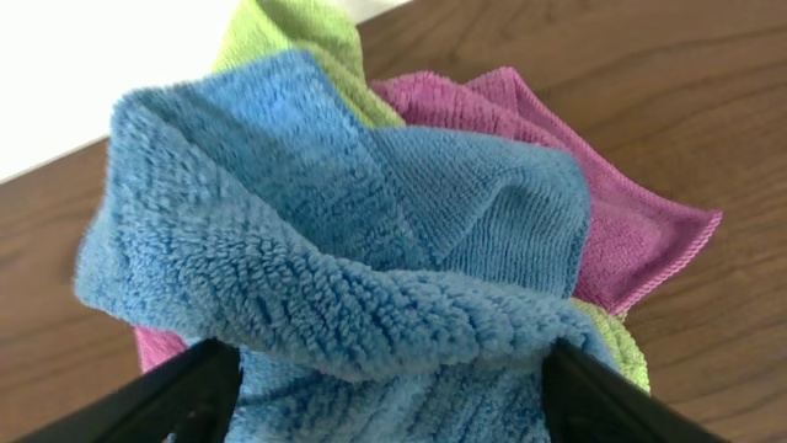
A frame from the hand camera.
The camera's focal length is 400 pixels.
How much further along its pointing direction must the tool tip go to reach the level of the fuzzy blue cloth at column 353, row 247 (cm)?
3.6

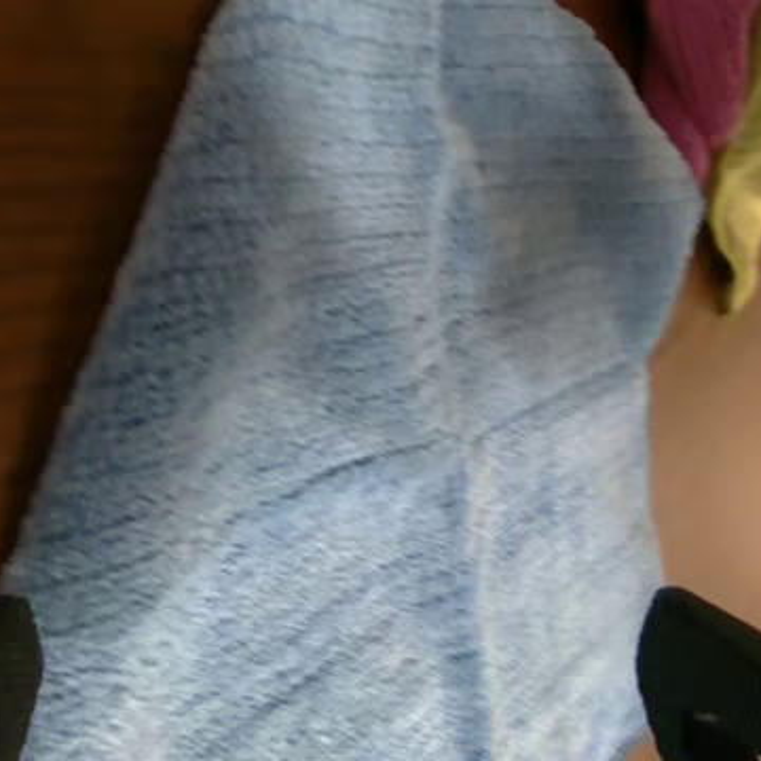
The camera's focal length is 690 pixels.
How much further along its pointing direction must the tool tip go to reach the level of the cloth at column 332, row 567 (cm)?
6.8

